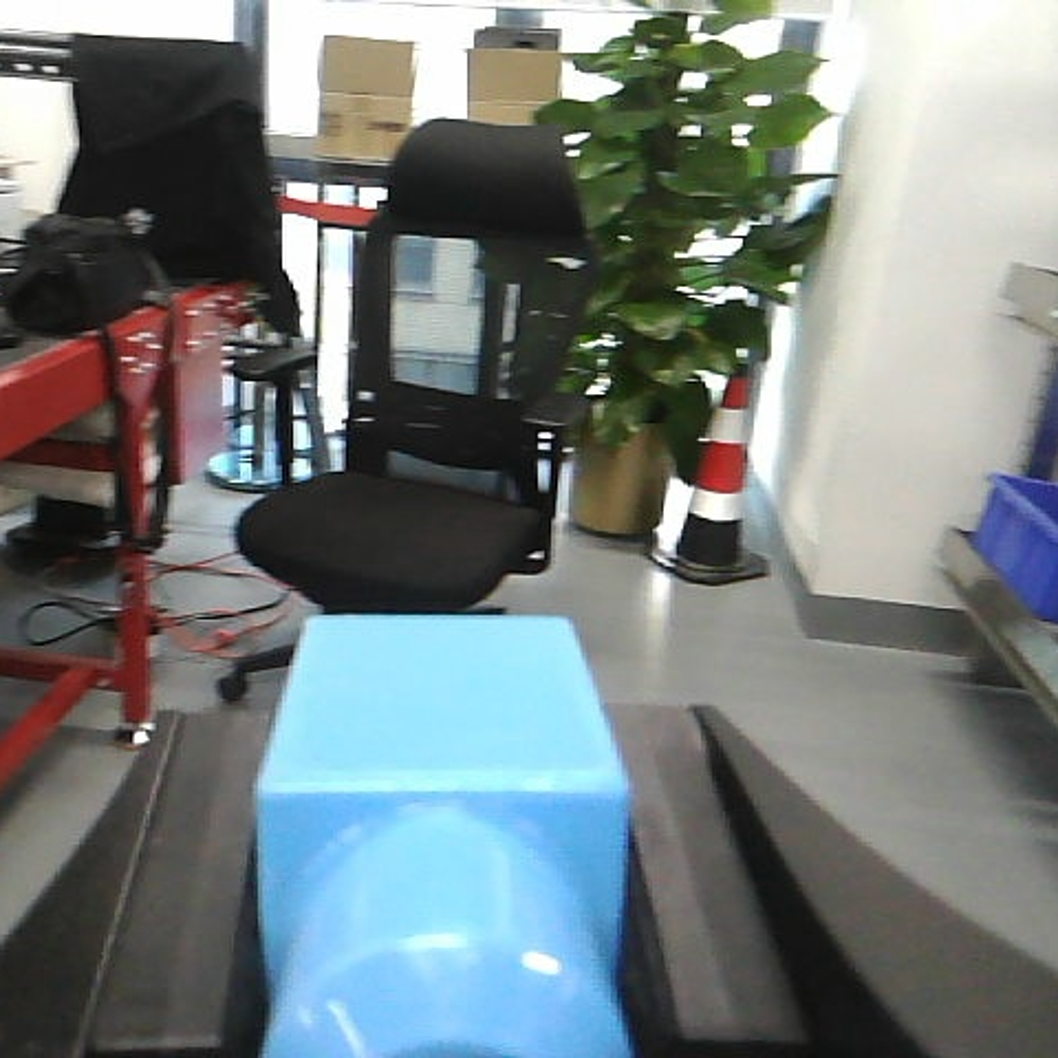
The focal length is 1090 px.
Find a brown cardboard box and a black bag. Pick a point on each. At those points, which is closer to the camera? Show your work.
Brown cardboard box: at (366, 76), depth ≈ 271.7 cm
Black bag: at (87, 270), depth ≈ 161.6 cm
Comparison: 161.6 < 271.7
Answer: black bag
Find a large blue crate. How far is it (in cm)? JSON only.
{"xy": [1056, 538], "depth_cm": 177.6}
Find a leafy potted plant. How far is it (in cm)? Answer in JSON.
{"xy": [684, 188], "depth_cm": 246.5}
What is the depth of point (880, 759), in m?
2.009
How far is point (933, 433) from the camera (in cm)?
220.7
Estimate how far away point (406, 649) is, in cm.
10.1
